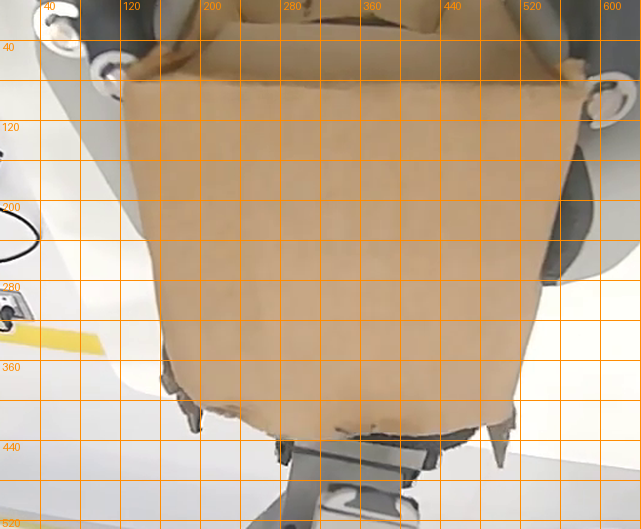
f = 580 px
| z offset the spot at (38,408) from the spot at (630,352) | 1636 mm |
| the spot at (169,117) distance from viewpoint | 87 mm |
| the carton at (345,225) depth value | 98 mm |
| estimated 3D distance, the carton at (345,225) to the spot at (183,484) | 2495 mm |
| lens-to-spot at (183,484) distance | 2366 mm |
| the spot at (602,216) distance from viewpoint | 101 mm |
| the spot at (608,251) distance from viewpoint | 107 mm |
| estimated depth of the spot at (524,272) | 103 mm |
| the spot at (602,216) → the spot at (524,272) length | 17 mm |
